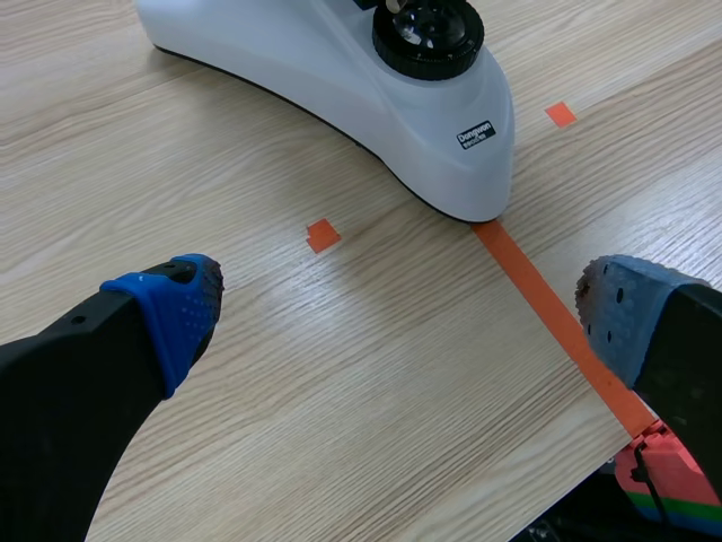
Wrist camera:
The spot at (610, 316) appears at a camera distance of 98 mm.
The nearer to the camera, of the spot at (452, 104) and the spot at (539, 112), is the spot at (452, 104).
The vector from the spot at (539, 112) to the spot at (452, 104) has a length of 126 mm.
In terms of distance to the camera, between the spot at (237, 35) and the spot at (308, 469) the larger belongs to the spot at (237, 35).
Along the camera's viewing axis, the spot at (29, 430) is 61 mm out.
Along the camera's viewing axis, the spot at (339, 340) is 266 mm out.
As the crow flies, the spot at (237, 35) to the spot at (308, 469) is 270 mm.
The distance of the spot at (339, 340) from the spot at (610, 316) is about 184 mm.
